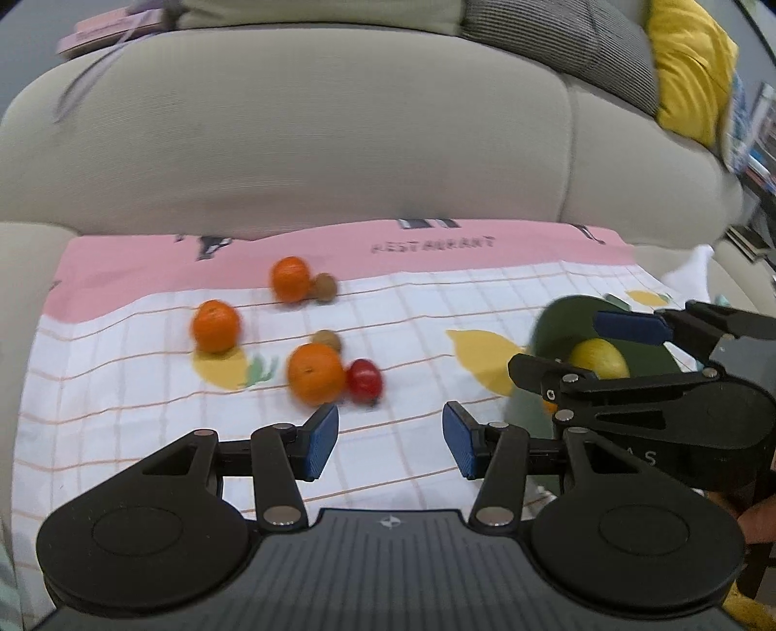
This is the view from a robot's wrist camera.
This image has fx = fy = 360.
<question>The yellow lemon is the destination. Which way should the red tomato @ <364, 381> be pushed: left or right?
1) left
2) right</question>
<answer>2) right</answer>
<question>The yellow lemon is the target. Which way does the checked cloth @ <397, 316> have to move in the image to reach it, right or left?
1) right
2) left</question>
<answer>1) right</answer>
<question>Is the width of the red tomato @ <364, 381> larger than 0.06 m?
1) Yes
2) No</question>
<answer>2) No</answer>
